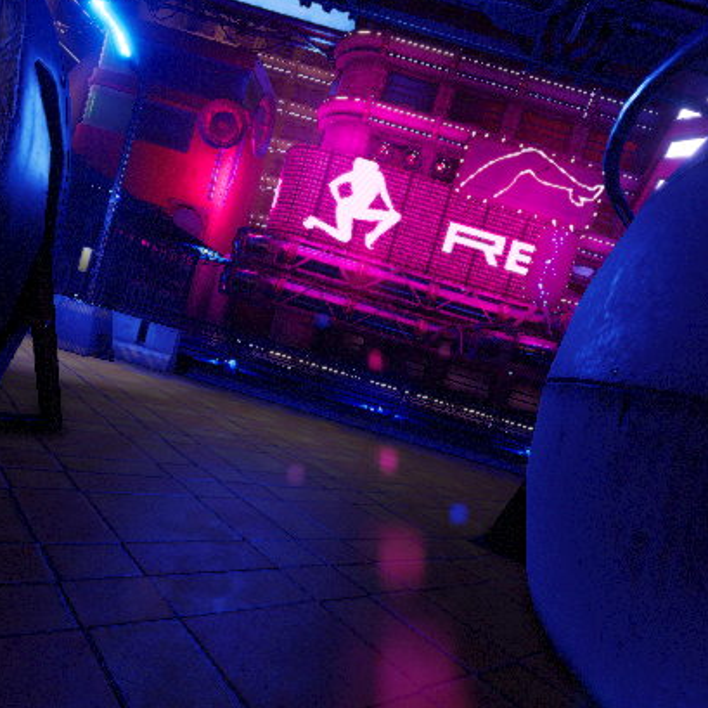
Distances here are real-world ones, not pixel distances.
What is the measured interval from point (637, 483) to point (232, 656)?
2.09 meters

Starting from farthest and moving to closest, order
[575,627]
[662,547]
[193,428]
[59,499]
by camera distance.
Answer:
[193,428] > [59,499] > [575,627] > [662,547]

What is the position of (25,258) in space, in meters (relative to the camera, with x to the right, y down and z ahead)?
(-2.68, -0.75, 4.77)

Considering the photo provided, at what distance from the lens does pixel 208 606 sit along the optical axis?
2.85 meters

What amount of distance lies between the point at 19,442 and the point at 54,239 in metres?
1.84

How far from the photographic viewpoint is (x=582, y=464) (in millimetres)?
3112

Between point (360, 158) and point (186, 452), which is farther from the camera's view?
point (360, 158)

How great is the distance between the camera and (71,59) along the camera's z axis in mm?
62450

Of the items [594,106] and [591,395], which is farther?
[594,106]

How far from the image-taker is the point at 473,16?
48685 mm

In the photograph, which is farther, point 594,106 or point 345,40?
point 345,40

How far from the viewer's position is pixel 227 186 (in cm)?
5058

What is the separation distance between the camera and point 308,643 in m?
2.74

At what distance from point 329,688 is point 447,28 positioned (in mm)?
12757

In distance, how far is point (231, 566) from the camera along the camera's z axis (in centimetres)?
341

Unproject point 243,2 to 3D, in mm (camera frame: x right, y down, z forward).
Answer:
(-8892, -28360, 48649)

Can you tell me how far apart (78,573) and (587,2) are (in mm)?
12210

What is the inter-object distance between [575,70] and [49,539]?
1267 centimetres

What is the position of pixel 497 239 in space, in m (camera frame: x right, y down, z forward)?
(10.06, -7.74, 38.94)

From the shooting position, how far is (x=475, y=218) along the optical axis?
128 feet

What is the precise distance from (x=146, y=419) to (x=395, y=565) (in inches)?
164

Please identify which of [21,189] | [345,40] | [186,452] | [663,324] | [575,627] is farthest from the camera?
[345,40]

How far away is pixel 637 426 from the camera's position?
268 centimetres
